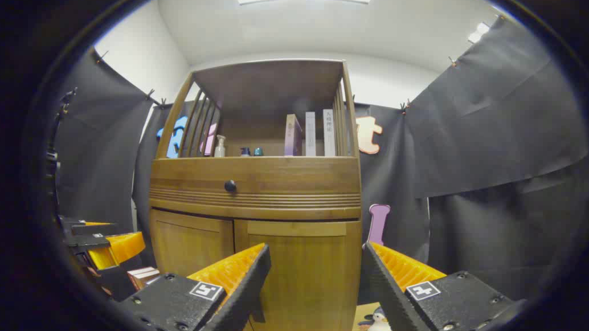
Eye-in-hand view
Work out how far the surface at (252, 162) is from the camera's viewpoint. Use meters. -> about 0.398 m
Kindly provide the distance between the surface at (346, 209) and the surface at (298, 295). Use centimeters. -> about 24.9 cm
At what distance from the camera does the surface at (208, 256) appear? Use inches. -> about 13.1 in
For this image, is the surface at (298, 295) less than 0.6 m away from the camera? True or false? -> true
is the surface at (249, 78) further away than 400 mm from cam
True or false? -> true
